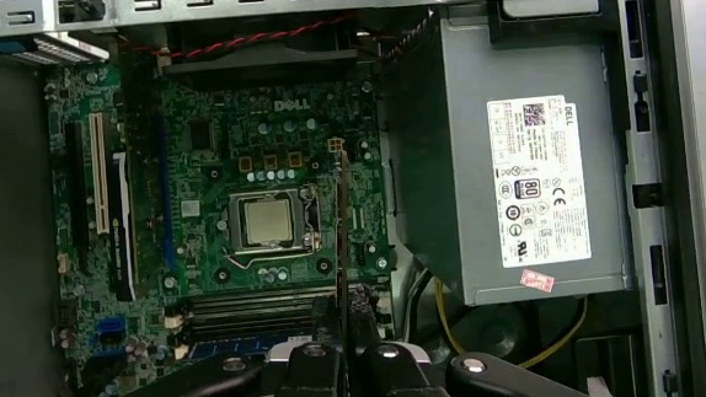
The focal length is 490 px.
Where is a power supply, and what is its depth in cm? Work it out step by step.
Pixel: (509, 182)
Endpoints: (500, 12), (517, 300)
Size in the image = sqrt((517 - 500)^2 + (300 - 12)^2) = 289 px
Actual size: about 13.2 cm
Distance from the camera = focal length * actual size / size in the image = 490 * 13.2 / 289 = 22.4 cm
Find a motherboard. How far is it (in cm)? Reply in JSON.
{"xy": [251, 159], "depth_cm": 35.9}
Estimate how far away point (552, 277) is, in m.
0.225
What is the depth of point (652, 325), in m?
0.216
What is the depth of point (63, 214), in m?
0.353
